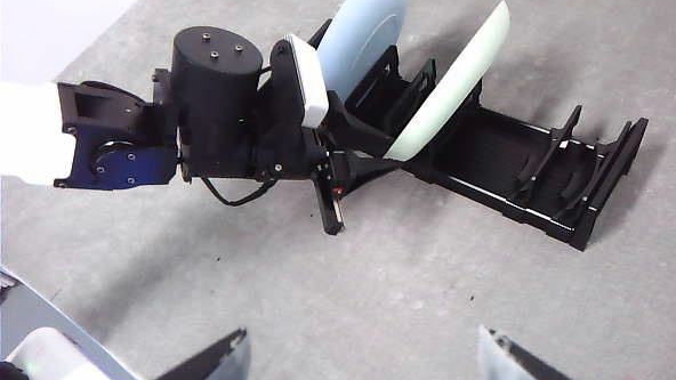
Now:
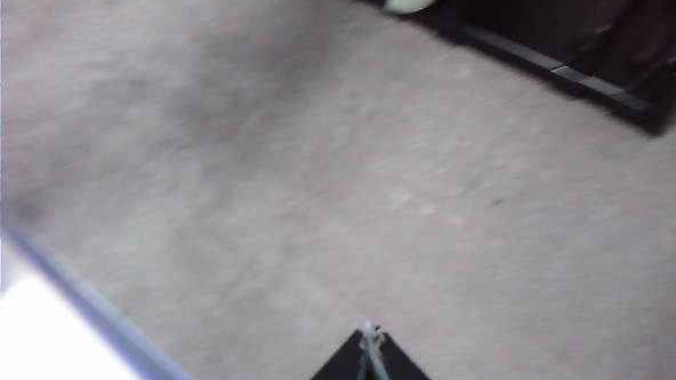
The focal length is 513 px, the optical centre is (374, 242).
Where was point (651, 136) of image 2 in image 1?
[579, 249]
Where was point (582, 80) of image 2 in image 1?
[526, 209]
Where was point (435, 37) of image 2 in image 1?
[418, 176]
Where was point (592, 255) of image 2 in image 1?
[544, 336]
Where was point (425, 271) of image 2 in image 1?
[419, 352]
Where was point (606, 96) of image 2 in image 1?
[545, 220]
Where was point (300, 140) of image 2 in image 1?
[317, 253]
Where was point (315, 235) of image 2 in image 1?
[331, 327]
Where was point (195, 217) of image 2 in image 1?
[231, 315]
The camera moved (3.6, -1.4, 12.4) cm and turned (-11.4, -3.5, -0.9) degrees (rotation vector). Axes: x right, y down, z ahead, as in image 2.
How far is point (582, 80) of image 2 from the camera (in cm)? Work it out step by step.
Match in image 1: (526, 209)
Lens distortion: small
Without the rotation = (526, 209) rotated by (11.4, 3.5, 0.9) degrees = (568, 105)
Disparity in y = 105 - 80 = 25 px
Pixels from centre = 105 - 242 = -137 px
Depth = (focal length × move down - pixels from centre × move ahead) / disparity = (513 × (-1.4) - (-137) × 12.4) / 25 = (-718.2 - (-1698.8)) / 25 = 980.6 / 25 = 39.2 cm
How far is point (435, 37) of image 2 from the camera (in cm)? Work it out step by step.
Match in image 1: (418, 176)
Lens distortion: small
Without the rotation = (418, 176) rotated by (11.4, 3.5, 0.9) degrees = (455, 68)
Disparity in y = 68 - 37 = 31 px
Pixels from centre = 68 - 242 = -174 px
Depth = (focal length × move down - pixels from centre × move ahead) / disparity = (513 × (-1.4) - (-174) × 12.4) / 31 = (-718.2 - (-2157.6)) / 31 = 1439.4 / 31 = 46.4 cm
